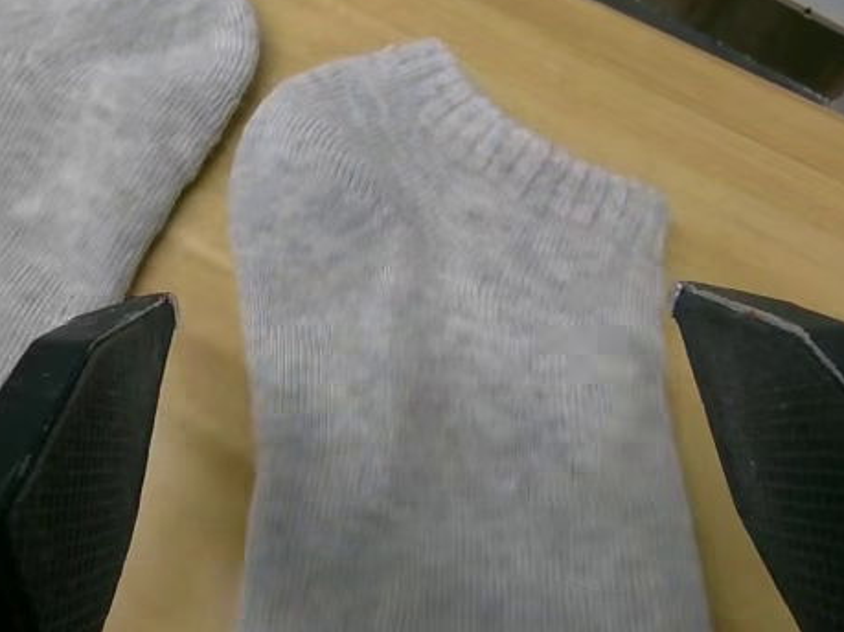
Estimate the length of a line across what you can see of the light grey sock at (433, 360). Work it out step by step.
Real span ≈ 7.9 cm
Edges: (249, 360), (661, 360)
Span in pixels = 661 − 249 = 412 px
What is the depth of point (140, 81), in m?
0.16
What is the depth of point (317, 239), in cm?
14.5
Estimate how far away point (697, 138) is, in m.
0.17
